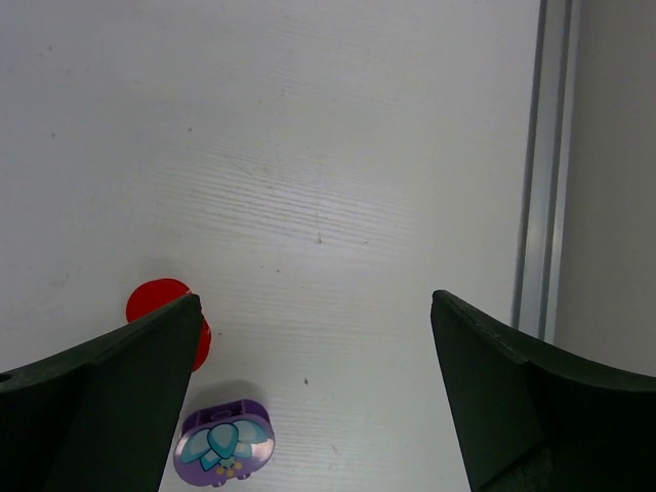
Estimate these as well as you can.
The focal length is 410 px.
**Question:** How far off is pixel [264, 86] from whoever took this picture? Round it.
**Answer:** Approximately 12 inches.

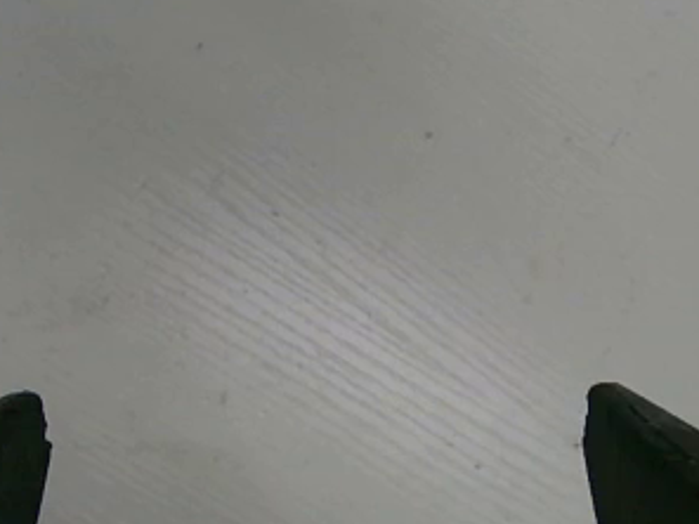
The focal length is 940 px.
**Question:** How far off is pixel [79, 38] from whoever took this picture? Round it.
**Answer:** Approximately 13 inches.

